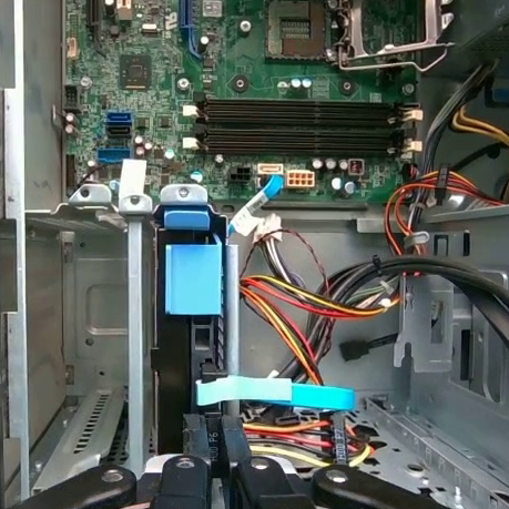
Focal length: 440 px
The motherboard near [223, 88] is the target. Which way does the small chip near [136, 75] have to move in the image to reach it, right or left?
Right.
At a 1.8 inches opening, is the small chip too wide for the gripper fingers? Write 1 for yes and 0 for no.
0
